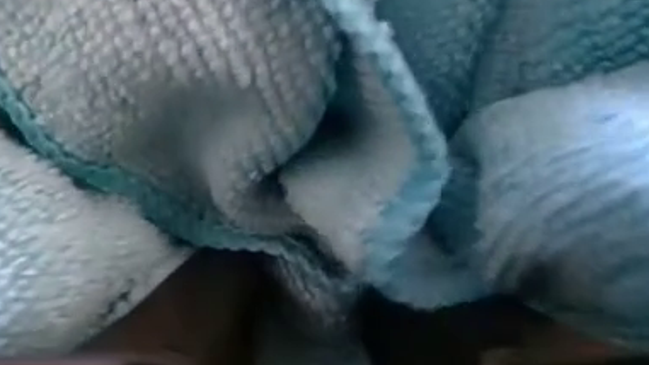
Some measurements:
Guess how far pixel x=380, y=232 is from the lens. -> The camera is 0.076 meters from pixel x=380, y=232.
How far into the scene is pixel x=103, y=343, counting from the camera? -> I'd say 0.058 meters.
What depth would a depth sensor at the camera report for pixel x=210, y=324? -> Maybe 0.065 meters.
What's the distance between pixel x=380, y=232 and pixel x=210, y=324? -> Around 0.026 meters.
